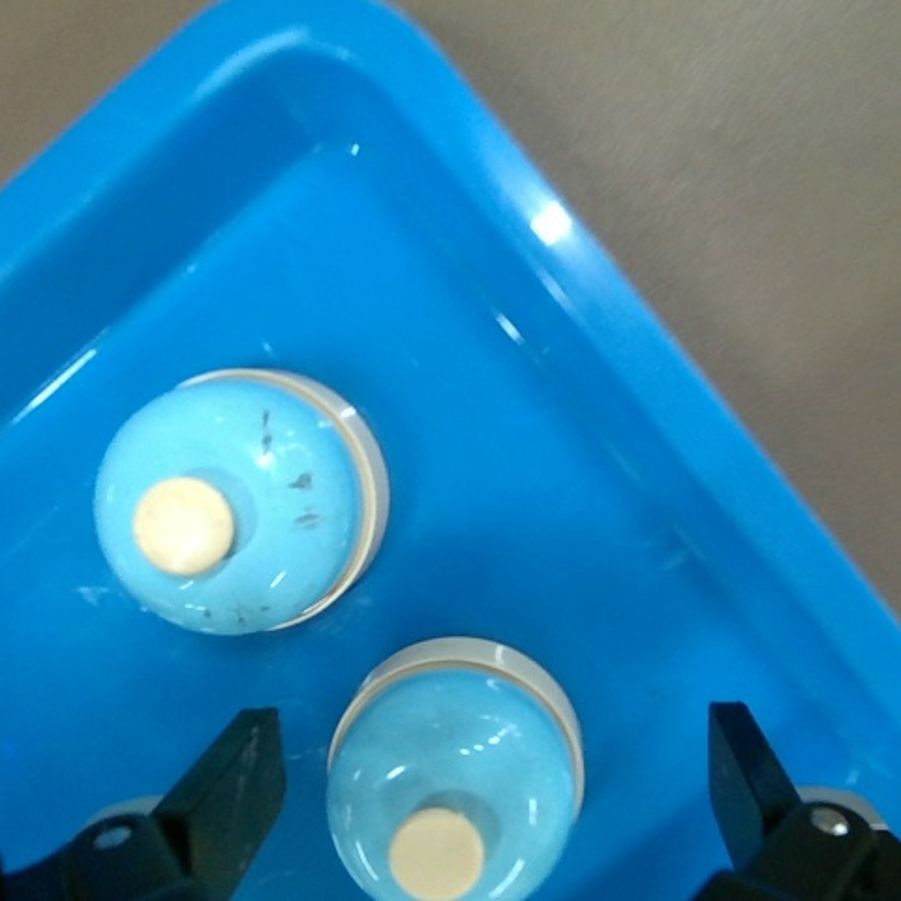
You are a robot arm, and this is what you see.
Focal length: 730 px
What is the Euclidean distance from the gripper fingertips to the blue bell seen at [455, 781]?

0.6 in

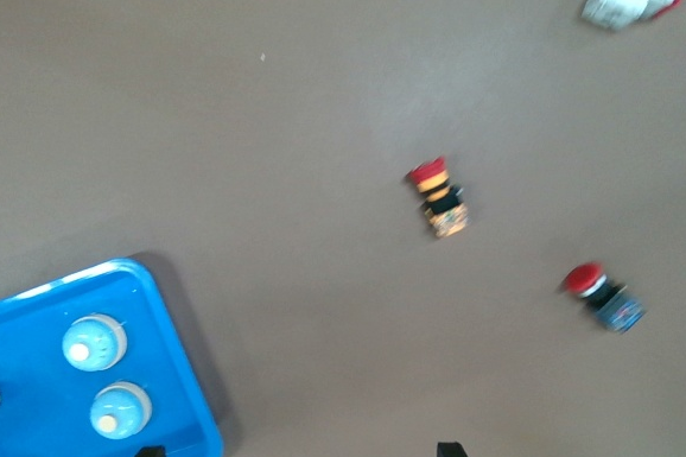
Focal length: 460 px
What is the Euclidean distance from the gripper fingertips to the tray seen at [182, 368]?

14.7 in

